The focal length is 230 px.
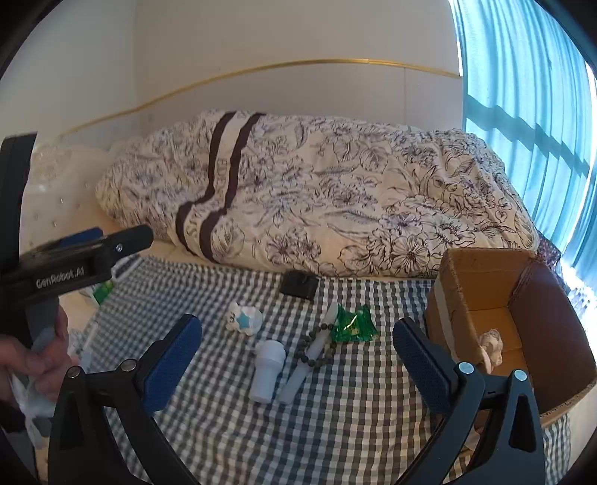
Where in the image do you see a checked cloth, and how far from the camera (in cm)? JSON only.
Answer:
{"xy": [366, 410], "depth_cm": 25.6}

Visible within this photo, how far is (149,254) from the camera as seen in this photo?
0.641 m

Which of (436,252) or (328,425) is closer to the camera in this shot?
(328,425)

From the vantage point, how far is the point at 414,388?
0.265 meters

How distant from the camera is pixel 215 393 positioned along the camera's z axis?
11.44 inches

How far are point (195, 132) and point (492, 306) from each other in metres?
1.029

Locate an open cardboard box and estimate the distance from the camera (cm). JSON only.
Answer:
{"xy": [481, 294], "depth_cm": 31.5}

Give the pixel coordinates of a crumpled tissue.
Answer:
(492, 344)

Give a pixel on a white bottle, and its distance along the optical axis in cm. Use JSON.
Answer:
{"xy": [266, 369], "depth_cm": 30.4}

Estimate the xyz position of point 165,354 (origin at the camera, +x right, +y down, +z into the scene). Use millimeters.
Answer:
(-55, 43, 77)

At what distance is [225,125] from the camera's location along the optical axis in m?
0.713

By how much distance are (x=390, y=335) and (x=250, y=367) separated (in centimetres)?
24.1

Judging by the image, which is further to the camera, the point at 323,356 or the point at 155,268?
the point at 155,268

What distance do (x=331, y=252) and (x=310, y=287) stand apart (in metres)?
0.086

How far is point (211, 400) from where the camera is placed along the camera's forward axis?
0.279 m

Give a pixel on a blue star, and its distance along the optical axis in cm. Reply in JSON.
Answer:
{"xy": [243, 317], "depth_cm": 37.3}

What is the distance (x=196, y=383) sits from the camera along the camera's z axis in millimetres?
304

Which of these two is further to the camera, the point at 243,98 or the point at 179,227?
the point at 243,98

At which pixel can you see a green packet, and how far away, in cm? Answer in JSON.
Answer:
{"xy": [353, 324], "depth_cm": 36.2}

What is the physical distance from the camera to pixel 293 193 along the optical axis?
0.641 meters

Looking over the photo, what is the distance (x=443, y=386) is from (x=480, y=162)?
724 millimetres

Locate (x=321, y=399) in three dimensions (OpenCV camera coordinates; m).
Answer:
(0.034, 0.211, 0.279)

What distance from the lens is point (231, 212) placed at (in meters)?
0.612
